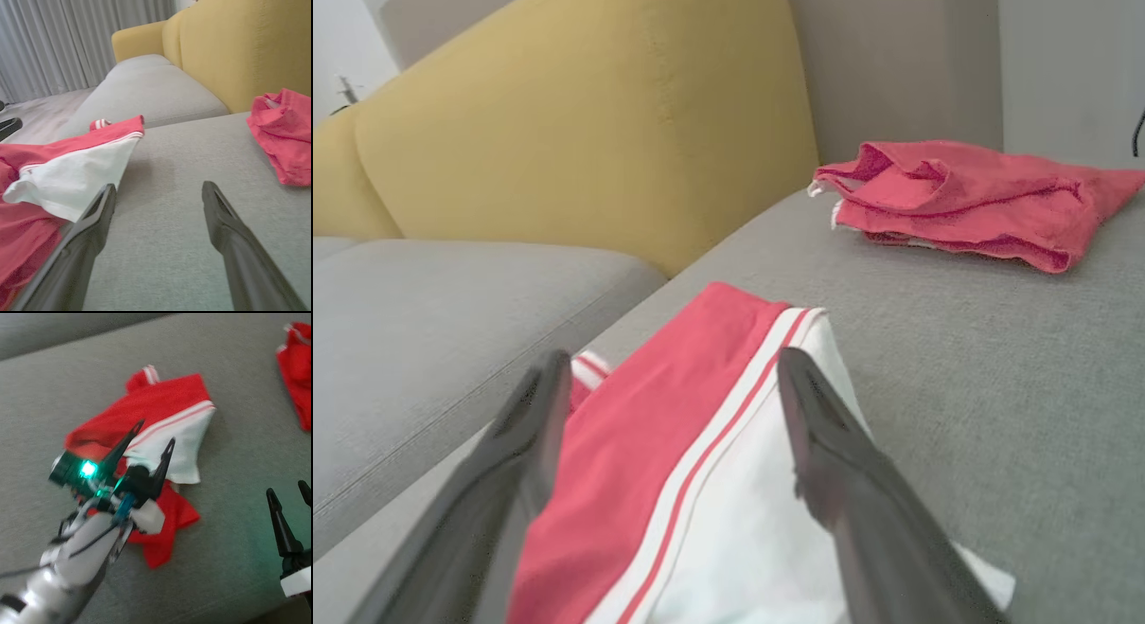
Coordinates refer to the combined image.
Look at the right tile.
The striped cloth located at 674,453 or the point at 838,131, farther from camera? The point at 838,131 is farther.
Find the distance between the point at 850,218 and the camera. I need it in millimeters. Somewhere near 382 millimeters.
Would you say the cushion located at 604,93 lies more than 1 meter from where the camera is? Nope.
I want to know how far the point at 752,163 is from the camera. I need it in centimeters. Roughly 67.9 centimeters.
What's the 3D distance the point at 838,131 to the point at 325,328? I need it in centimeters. roughly 80.7 centimeters
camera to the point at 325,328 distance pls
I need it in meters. I'd say 0.658 meters.
